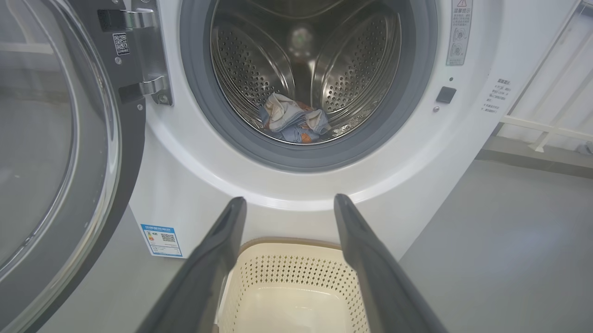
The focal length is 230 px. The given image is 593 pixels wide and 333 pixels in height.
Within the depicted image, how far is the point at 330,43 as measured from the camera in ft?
1.842

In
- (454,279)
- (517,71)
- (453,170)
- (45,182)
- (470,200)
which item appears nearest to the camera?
(45,182)

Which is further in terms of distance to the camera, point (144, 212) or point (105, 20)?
point (144, 212)

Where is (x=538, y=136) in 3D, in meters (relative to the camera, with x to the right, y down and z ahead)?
(1.334, -0.140, 1.186)

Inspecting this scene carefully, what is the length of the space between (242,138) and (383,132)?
0.212 meters

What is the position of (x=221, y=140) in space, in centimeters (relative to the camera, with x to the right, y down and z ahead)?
(-11.0, -3.2, 34.2)

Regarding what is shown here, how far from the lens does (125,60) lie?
22.2 cm

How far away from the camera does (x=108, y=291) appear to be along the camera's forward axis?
17.56 inches

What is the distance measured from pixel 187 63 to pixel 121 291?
48.0 cm

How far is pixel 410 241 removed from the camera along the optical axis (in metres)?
0.470

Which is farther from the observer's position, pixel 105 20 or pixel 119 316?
pixel 119 316

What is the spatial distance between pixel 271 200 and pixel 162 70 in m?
0.259

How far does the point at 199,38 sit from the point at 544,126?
165.8 cm

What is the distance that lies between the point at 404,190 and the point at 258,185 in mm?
249

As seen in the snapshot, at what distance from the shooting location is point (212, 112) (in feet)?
1.029

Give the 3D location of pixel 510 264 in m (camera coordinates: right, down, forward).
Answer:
(0.619, 0.296, 0.623)

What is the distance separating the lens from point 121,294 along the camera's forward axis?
0.445m

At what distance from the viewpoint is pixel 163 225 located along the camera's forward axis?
0.441 metres

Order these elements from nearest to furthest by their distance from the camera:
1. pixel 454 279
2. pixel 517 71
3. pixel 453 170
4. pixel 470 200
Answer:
pixel 517 71, pixel 453 170, pixel 454 279, pixel 470 200

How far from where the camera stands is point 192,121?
0.320 metres

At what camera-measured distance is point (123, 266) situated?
48.9 cm

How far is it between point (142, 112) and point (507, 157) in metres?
1.599
